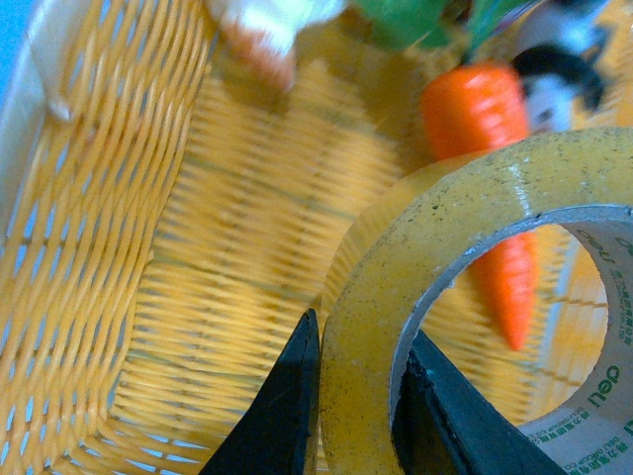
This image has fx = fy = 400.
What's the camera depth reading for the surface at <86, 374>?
about 5.9 in

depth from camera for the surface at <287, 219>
about 7.3 in

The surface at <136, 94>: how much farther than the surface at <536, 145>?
about 2.8 in

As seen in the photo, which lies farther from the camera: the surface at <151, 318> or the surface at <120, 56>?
the surface at <151, 318>

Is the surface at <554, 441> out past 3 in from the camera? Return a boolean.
true

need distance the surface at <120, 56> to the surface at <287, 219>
about 3.6 in

